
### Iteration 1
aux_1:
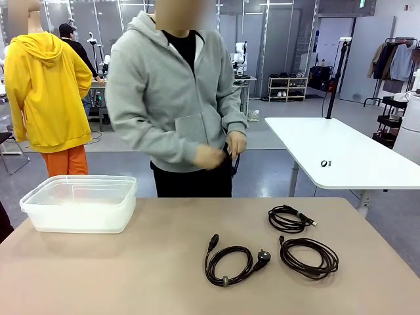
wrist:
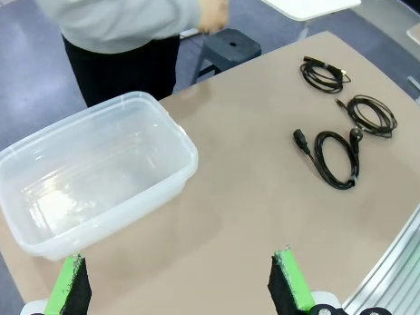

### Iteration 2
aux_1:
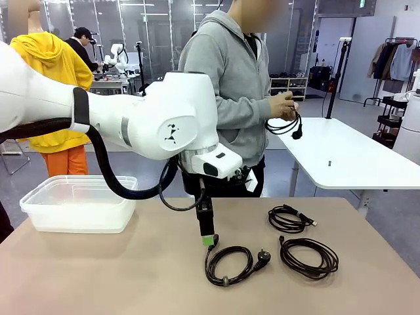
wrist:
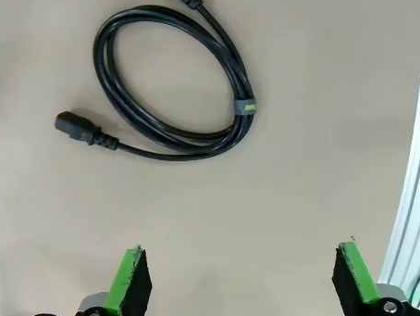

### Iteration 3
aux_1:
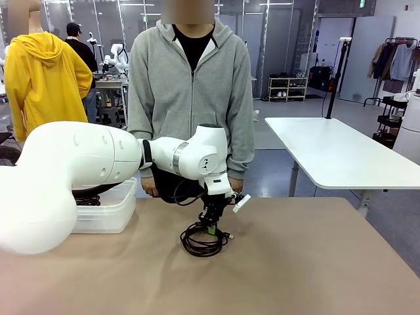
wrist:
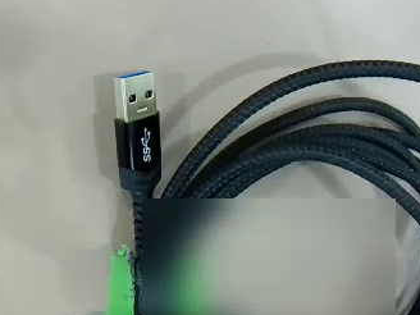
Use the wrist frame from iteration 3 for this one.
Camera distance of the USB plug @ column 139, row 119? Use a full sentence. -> The range from the camera to the USB plug @ column 139, row 119 is 0.128 m.
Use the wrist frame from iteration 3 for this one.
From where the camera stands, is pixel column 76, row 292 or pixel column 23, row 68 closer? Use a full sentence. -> Of pixel column 76, row 292 and pixel column 23, row 68, the shallower in depth is pixel column 23, row 68.
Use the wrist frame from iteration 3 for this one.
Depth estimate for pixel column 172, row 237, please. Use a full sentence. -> From the lens, pixel column 172, row 237 is about 0.086 m away.
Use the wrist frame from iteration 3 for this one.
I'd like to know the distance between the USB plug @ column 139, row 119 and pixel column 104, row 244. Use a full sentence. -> The straight-line distance between the USB plug @ column 139, row 119 and pixel column 104, row 244 is 0.050 m.
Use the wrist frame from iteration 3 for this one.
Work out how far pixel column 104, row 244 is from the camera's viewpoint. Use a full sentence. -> The distance between the camera and pixel column 104, row 244 comes out to 0.153 m.
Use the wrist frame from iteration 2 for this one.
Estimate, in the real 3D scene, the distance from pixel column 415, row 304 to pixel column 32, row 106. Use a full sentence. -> The Euclidean distance from pixel column 415, row 304 to pixel column 32, row 106 measures 0.685 m.
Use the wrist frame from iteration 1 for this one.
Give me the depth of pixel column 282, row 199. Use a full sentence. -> Pixel column 282, row 199 lies at roughly 0.659 m from the camera.
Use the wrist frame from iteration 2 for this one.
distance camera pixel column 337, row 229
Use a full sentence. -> Pixel column 337, row 229 has a depth from the camera of 0.319 m.
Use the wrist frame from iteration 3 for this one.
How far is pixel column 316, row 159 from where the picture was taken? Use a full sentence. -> Pixel column 316, row 159 has a depth from the camera of 0.138 m.
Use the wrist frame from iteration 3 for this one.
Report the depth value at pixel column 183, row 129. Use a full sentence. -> The distance from the camera to pixel column 183, row 129 is 0.143 m.
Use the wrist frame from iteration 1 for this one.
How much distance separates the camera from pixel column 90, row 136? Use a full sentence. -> Looking through the camera, pixel column 90, row 136 is about 0.611 m away.
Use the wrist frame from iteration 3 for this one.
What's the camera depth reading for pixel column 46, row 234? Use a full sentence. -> Pixel column 46, row 234 sits 0.149 m from the camera.
